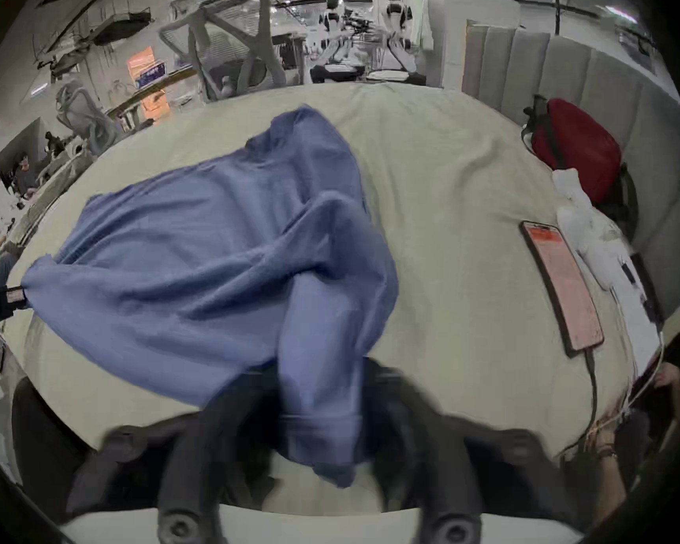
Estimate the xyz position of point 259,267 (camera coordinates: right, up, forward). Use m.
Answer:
(-0.058, 0.003, 0.155)

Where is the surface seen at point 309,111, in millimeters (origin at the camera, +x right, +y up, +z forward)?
(-41, 230, 266)

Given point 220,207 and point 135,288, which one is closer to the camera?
point 135,288

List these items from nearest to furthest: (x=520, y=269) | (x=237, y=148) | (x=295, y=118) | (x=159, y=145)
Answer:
(x=520, y=269)
(x=295, y=118)
(x=237, y=148)
(x=159, y=145)

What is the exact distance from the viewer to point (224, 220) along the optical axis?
21.7 cm

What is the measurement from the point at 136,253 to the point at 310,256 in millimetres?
228

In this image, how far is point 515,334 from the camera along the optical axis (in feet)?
0.480

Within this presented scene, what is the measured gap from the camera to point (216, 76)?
0.639 m

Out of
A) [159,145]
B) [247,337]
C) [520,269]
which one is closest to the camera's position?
[247,337]

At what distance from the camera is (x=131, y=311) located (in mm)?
155

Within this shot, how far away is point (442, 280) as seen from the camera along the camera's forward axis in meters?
0.178

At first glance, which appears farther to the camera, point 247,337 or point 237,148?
point 237,148

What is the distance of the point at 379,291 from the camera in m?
0.152

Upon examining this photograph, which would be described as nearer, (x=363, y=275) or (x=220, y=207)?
(x=363, y=275)

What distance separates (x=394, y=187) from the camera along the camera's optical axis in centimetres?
24.7

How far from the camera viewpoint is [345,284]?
15.4 centimetres

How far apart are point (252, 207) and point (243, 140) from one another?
243 millimetres

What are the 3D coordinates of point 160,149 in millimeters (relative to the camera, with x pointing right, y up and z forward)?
(-484, 328, 413)

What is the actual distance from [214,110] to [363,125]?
632 millimetres

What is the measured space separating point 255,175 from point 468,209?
0.264m

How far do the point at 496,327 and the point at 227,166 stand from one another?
0.375 m

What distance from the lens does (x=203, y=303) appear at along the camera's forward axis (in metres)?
0.151

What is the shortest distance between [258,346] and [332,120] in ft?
1.430
